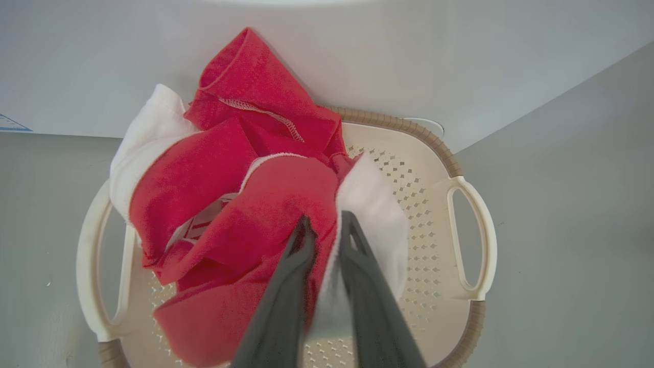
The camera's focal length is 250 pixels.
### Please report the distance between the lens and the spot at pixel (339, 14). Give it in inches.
Approx. 6.3 in

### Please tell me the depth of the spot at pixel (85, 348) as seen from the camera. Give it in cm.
Approx. 24.8 cm

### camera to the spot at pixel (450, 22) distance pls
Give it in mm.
Approx. 169 mm

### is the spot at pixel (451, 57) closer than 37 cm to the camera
Yes

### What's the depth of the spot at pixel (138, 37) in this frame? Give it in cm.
Approx. 16.7 cm

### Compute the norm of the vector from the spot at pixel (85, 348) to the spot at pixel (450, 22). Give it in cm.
Approx. 45.5 cm

